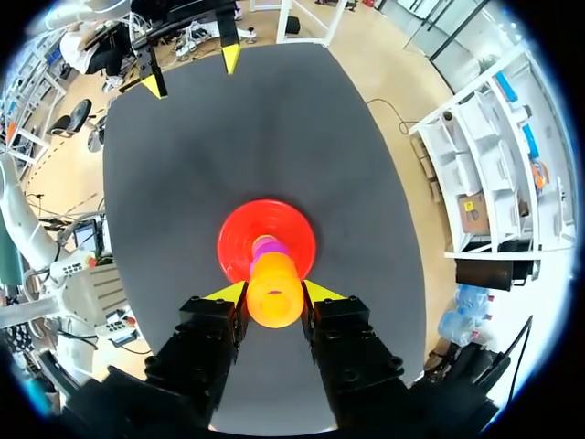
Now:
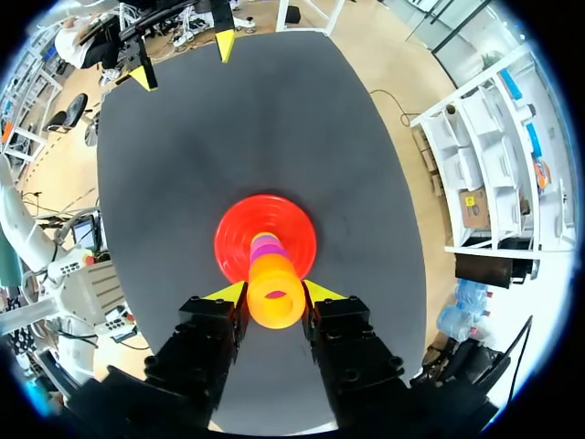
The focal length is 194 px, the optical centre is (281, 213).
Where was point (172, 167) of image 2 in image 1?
[177, 173]
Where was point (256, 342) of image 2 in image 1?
[256, 343]
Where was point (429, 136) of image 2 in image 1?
[427, 143]
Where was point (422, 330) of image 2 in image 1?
[422, 335]
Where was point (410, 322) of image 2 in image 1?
[409, 325]
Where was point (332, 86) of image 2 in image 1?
[330, 96]
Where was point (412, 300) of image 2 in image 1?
[411, 303]
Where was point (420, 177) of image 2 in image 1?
[418, 185]
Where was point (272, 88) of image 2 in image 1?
[273, 98]
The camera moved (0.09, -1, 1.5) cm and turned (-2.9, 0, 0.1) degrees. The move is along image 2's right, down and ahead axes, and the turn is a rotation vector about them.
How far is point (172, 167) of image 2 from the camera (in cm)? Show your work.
In image 1: (177, 173)
Lens distortion: too large to triangulate
Estimated depth: about 31.7 cm
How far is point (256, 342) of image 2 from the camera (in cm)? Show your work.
In image 1: (256, 343)
Lens distortion: too large to triangulate
Estimated depth: about 31.7 cm
